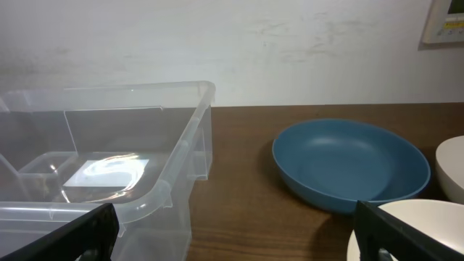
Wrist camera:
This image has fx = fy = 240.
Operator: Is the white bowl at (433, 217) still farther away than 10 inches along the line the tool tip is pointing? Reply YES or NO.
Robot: NO
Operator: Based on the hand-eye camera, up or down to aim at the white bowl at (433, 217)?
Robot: Down
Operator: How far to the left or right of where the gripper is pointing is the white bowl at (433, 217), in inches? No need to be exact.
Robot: Right by 8 inches
